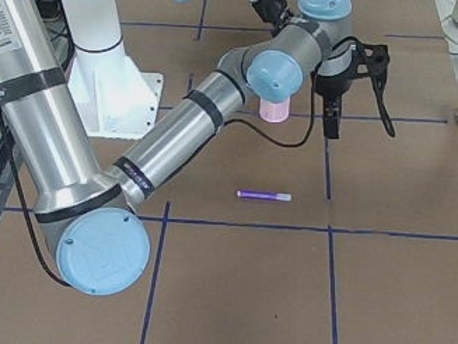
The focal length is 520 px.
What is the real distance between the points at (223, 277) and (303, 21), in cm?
58.1
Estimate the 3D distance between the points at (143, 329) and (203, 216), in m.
0.320
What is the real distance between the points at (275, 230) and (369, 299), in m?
0.269
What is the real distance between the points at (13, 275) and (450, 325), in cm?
96.2
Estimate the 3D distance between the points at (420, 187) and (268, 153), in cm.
40.2
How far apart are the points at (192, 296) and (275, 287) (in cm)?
18.4
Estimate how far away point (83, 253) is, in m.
0.635
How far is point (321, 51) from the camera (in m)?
0.779
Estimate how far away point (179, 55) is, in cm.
163.0
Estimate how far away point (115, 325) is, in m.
1.097
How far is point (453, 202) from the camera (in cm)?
128.9
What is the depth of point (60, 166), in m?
0.647
